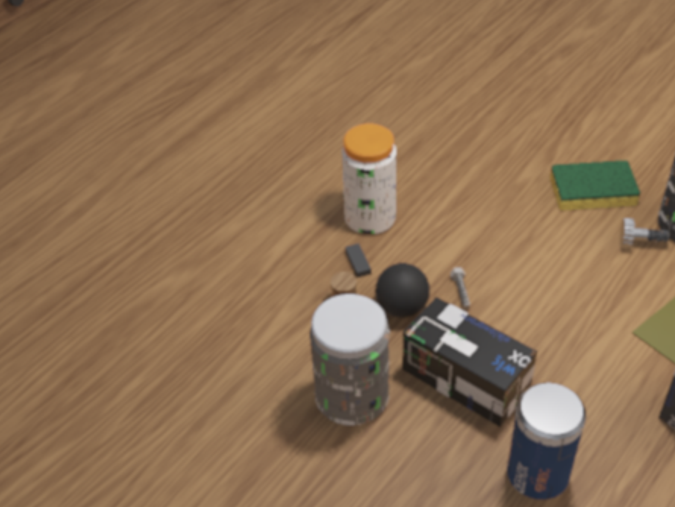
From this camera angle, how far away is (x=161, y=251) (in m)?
1.273

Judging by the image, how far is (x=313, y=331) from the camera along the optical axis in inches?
39.27

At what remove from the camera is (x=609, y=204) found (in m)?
1.290

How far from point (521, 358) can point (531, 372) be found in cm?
3.8

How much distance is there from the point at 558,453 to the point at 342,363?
23.1 cm

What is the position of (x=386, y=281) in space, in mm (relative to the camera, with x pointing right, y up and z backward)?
(57, -33, -1141)

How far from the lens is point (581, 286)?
3.944ft

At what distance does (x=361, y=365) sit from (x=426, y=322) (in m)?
0.123

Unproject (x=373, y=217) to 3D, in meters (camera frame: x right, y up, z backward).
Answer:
(0.047, 0.046, -1.251)

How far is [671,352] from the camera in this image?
1.122 m

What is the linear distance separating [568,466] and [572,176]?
47.5 centimetres

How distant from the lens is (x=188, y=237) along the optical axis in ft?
4.227

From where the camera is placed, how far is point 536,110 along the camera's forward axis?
1.447 metres

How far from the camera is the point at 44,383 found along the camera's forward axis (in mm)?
1130
